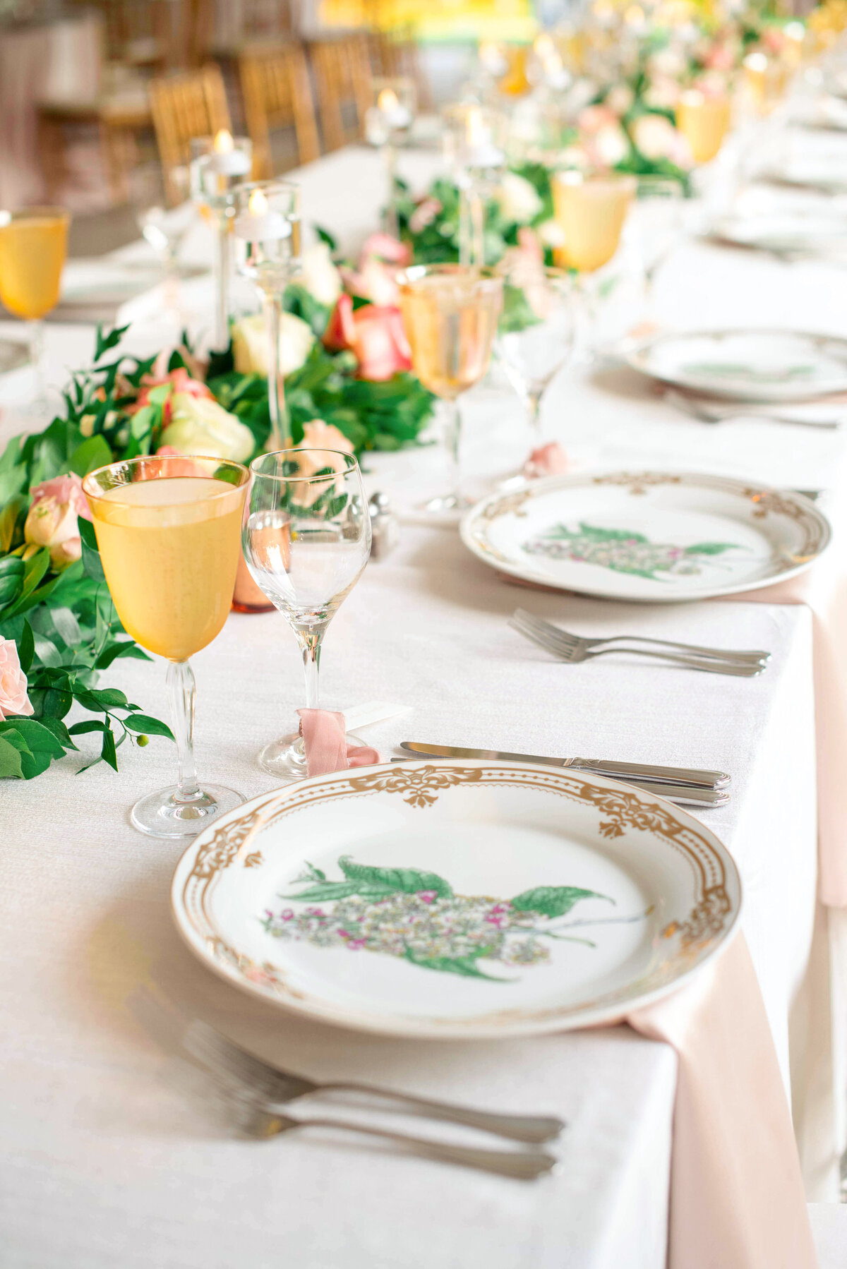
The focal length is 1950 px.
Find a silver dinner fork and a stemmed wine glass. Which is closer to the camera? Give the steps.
Silver dinner fork: at (300, 1085), depth ≈ 83.6 cm
Stemmed wine glass: at (170, 593), depth ≈ 99.4 cm
Depths: 83.6 < 99.4
Closer: silver dinner fork
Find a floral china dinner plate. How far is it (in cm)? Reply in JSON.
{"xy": [457, 898], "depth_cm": 94.6}
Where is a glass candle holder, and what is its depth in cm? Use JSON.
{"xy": [269, 272], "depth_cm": 139.0}
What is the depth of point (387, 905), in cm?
94.1
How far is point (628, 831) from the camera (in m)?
0.975
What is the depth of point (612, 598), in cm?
129.0
